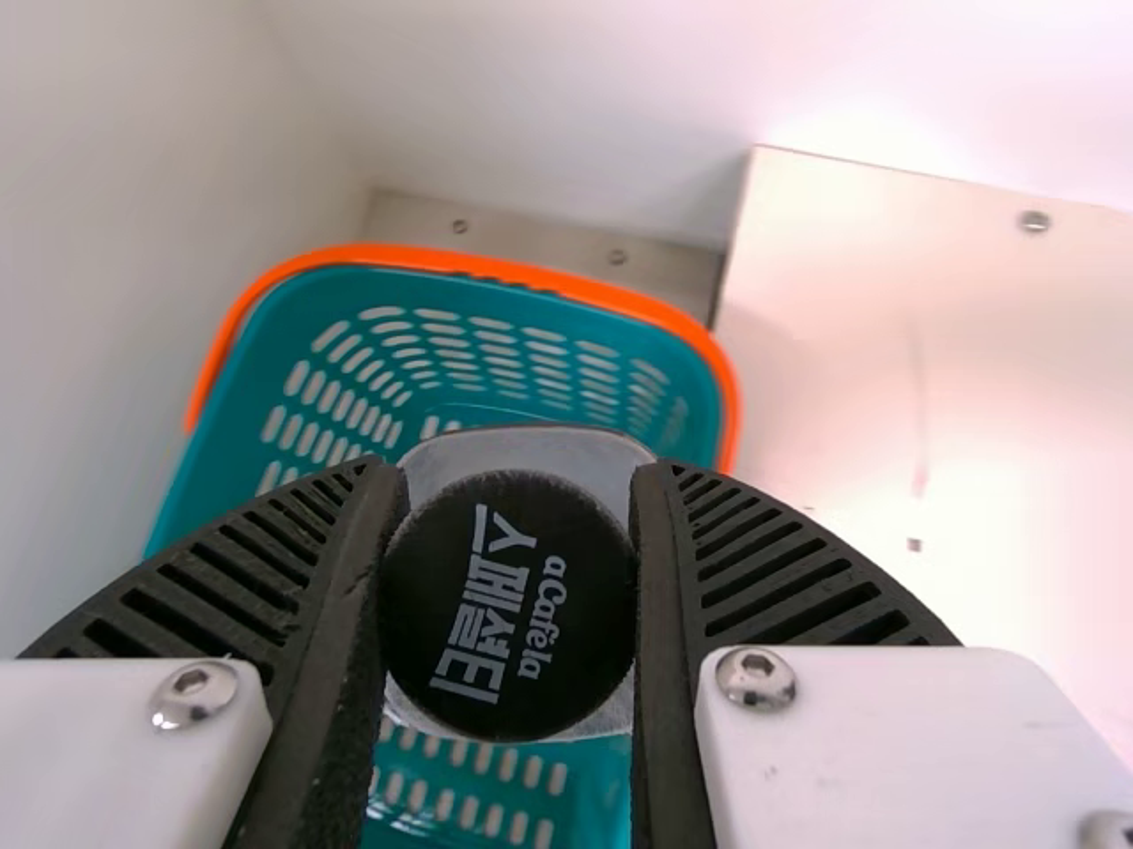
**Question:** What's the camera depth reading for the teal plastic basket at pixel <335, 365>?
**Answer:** Approximately 43.7cm.

